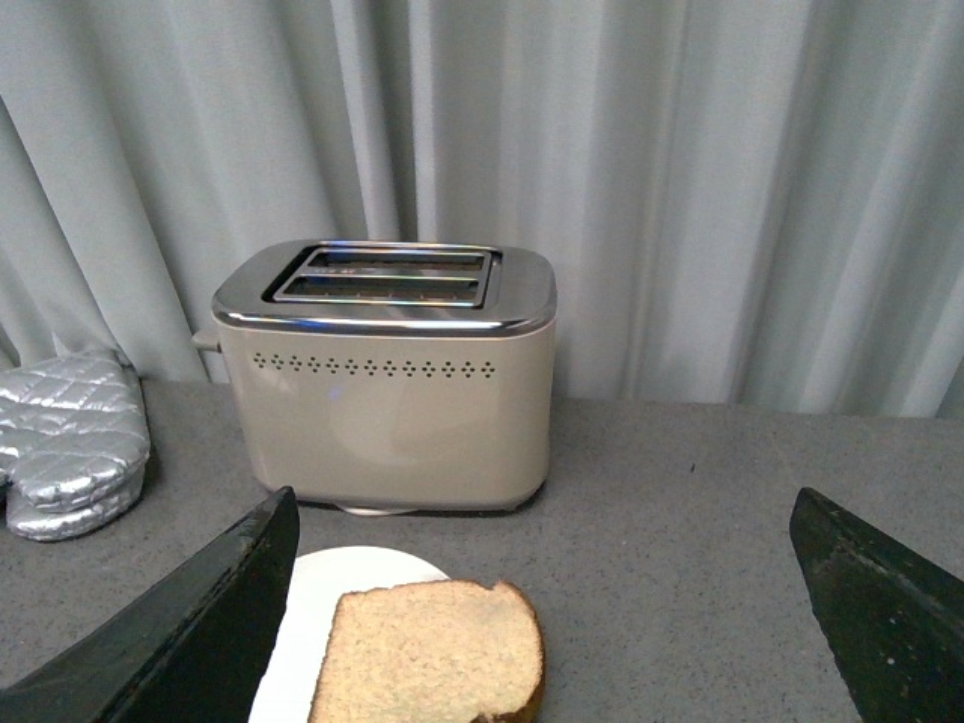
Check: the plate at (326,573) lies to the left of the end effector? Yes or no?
yes
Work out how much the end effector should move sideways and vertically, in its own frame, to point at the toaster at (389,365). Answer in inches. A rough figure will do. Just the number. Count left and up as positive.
[+3, -5]
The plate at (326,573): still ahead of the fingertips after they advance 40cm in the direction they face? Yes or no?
no
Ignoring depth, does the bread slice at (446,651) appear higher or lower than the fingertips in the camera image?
lower
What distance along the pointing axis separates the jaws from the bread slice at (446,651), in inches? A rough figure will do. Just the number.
6
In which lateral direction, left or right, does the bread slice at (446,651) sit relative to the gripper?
left
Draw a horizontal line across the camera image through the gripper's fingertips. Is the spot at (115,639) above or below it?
below
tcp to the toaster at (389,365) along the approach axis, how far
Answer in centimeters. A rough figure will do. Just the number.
28
